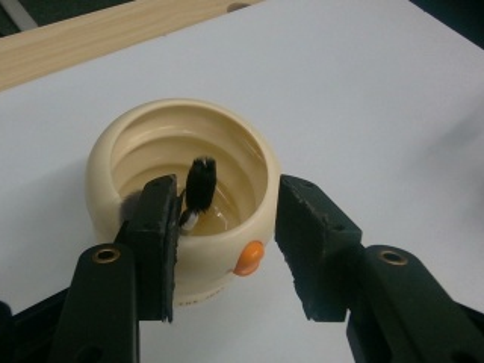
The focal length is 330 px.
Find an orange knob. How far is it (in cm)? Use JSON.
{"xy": [248, 257], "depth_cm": 14.7}
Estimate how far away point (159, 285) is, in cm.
7.7
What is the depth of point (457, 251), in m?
0.28
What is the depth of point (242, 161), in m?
0.19
